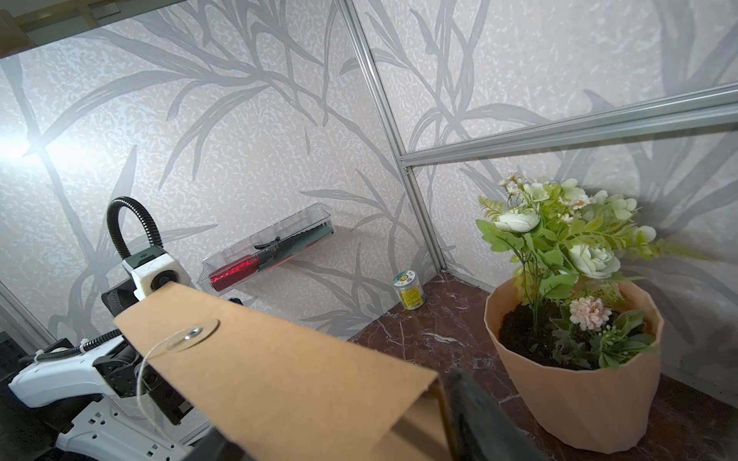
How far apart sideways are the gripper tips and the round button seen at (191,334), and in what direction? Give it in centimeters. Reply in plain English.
Measured sideways from the fingers, the position of the round button seen at (191,334) is 8.4cm to the left.

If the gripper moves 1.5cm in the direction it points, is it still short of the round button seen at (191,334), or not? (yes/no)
yes

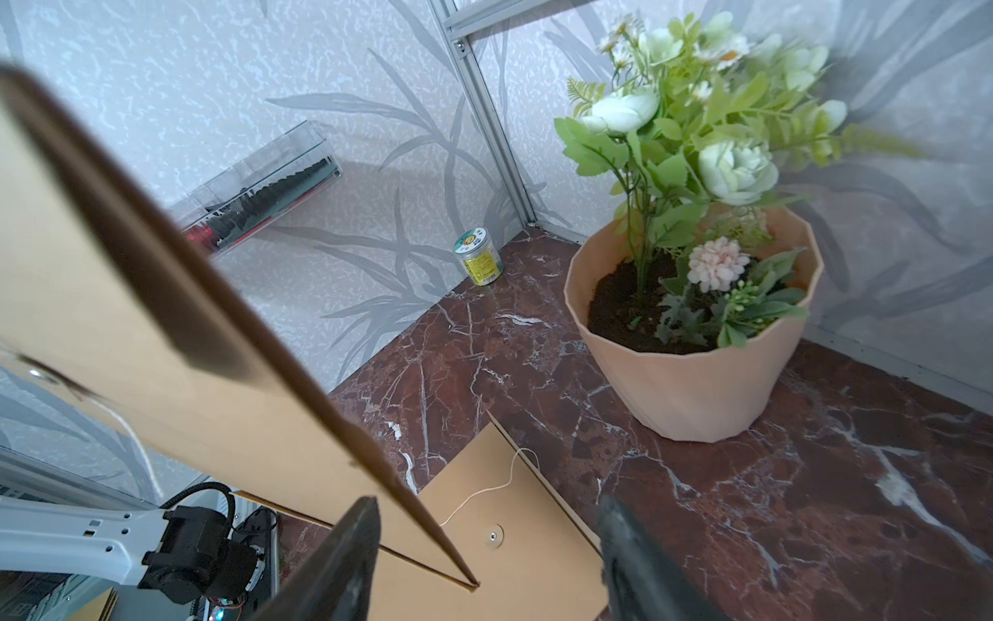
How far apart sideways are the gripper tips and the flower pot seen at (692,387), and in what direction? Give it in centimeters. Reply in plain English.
Measured sideways from the fingers, the position of the flower pot seen at (692,387) is 16.8cm to the right.

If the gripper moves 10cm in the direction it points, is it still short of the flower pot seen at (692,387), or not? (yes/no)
yes

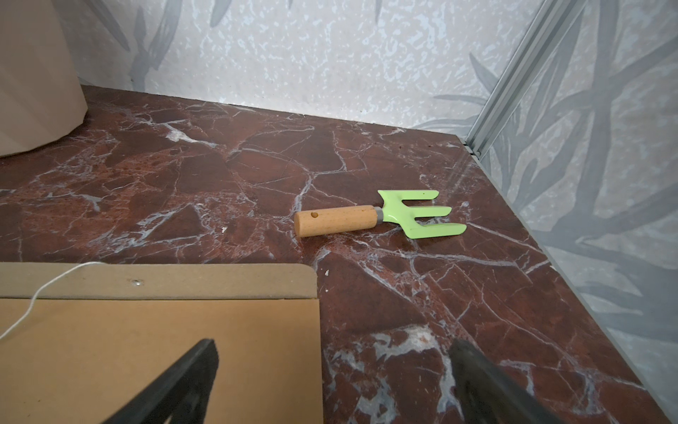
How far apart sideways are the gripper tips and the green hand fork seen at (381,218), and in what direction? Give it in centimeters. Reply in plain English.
Measured sideways from the fingers, the position of the green hand fork seen at (381,218) is 5.0cm to the right.

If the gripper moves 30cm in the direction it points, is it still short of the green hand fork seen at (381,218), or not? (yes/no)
no

